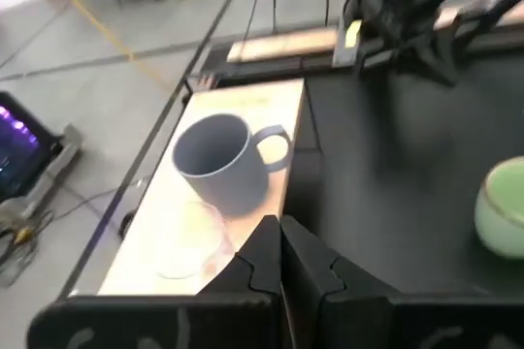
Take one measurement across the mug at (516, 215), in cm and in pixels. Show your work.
Real span: about 11.1 cm
Opposite edges: (516, 158), (516, 257)
Span in pixels = 257 - 158 = 99 px
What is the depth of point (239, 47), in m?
0.888
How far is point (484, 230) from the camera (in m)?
0.371
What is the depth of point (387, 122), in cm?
56.8
